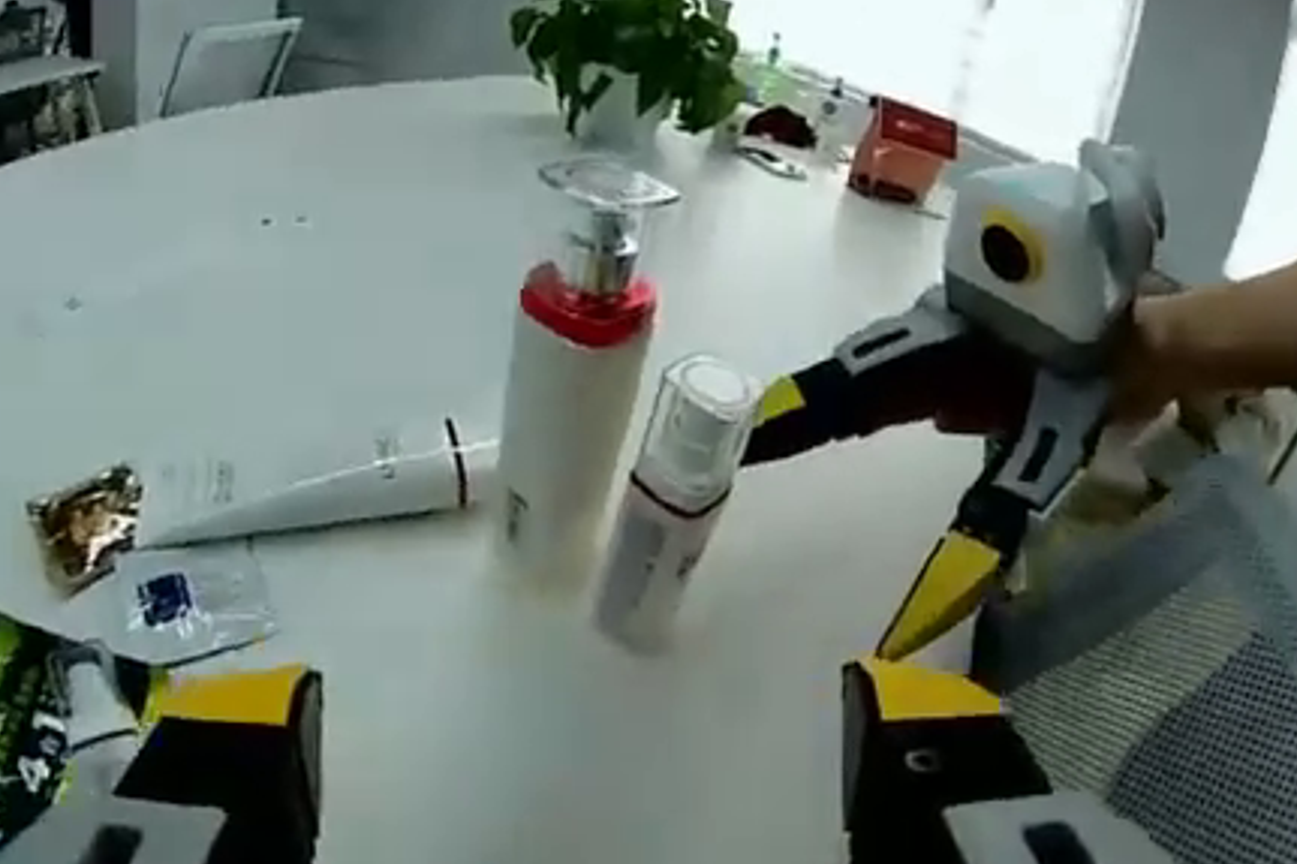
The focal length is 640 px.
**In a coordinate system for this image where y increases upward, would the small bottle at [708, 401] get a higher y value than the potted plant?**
No.

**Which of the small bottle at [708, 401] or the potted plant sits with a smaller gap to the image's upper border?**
The potted plant.

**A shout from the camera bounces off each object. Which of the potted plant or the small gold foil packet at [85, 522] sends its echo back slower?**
The potted plant.

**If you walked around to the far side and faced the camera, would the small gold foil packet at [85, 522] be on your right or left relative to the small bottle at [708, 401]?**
Right.

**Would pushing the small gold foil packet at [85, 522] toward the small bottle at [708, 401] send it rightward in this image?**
Yes.

